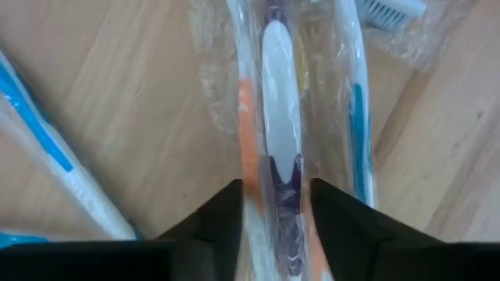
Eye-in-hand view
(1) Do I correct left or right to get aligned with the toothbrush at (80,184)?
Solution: left
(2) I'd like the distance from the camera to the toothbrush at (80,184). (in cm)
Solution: 11.0 centimetres
